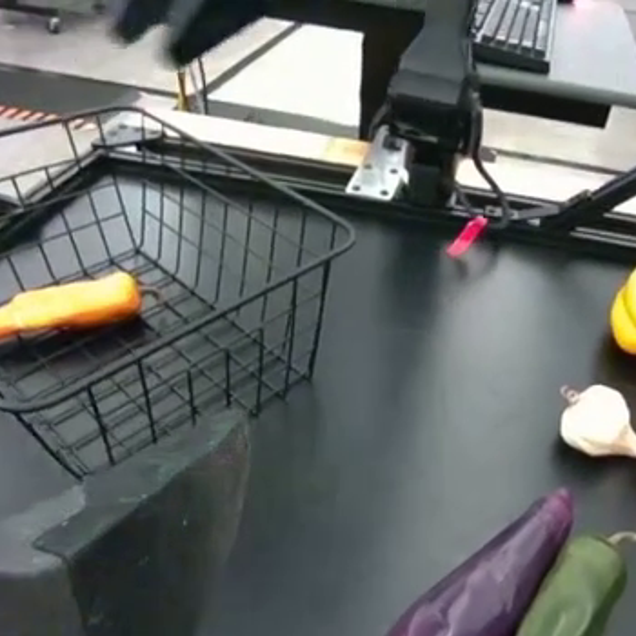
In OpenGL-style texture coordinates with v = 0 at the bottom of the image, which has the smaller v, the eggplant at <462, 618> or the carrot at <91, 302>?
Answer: the eggplant
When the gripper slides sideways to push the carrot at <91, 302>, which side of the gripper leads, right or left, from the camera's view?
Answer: left
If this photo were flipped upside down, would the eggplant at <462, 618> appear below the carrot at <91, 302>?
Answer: no
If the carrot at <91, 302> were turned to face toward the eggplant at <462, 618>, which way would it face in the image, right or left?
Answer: right
